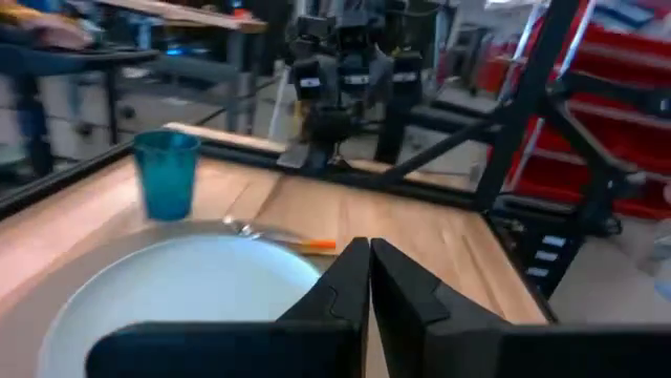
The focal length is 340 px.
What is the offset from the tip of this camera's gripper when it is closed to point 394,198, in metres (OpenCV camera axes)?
(0.104, -0.005, 0.580)

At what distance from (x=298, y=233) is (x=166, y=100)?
3353 millimetres

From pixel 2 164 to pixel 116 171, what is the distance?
1494mm

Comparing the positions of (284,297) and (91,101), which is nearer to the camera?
(284,297)

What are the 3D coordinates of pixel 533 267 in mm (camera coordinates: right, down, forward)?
(435, 168, 754)

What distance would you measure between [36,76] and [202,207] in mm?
1143

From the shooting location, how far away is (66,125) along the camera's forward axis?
266.9cm

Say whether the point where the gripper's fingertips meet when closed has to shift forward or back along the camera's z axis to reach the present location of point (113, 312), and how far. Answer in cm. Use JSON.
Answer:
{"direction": "forward", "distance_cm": 21.4}

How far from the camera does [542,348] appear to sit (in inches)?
1.37

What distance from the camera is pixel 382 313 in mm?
87

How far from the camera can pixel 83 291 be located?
0.327m

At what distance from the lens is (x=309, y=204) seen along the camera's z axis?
1.982ft

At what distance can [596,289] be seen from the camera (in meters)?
1.752

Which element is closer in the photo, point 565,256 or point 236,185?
point 236,185

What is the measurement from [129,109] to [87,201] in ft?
10.496

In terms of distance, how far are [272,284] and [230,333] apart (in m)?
0.386

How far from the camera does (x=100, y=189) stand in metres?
0.519

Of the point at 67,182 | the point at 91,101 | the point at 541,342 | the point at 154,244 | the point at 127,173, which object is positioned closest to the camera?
the point at 541,342

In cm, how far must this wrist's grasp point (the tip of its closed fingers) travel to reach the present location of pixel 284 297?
30.4

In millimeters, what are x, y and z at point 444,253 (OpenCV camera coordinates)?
(169, 98, 543)

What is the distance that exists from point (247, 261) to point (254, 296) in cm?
5.9

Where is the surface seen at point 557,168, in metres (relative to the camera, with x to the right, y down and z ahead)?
(1.417, -0.153, 2.181)

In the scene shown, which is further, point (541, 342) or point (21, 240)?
point (21, 240)

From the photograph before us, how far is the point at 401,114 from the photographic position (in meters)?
1.104

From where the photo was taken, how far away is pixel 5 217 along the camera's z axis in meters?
0.424

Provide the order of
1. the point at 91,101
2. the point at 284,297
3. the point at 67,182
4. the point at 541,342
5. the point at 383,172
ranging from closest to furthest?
the point at 541,342 < the point at 284,297 < the point at 67,182 < the point at 383,172 < the point at 91,101

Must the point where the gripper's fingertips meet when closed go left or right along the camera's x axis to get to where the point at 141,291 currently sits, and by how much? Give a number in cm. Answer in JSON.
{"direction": "left", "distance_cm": 21.7}
